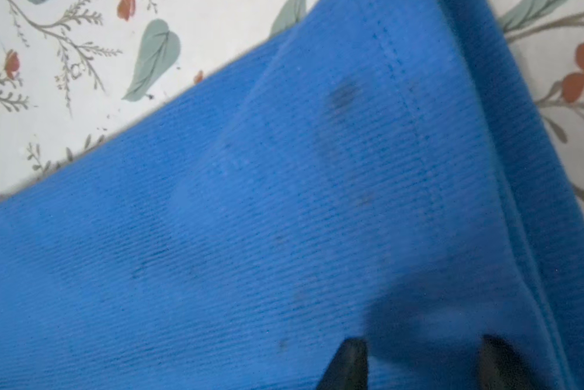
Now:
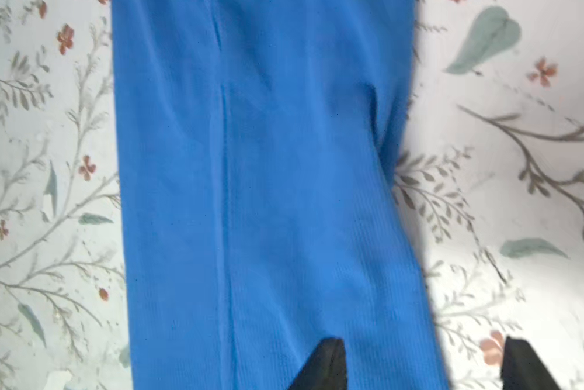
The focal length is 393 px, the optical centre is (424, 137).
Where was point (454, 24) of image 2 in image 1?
[126, 45]
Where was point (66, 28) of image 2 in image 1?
out of view
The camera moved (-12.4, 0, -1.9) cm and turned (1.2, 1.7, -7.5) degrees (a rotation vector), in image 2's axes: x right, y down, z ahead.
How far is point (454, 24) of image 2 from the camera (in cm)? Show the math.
Match in image 1: (126, 45)
Lens distortion: small, but non-square pixels can throw off triangulation
Depth ~ 16.4 cm
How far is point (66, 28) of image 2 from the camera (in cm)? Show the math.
Match in image 1: out of view, so can't triangulate
Depth ~ 24.3 cm
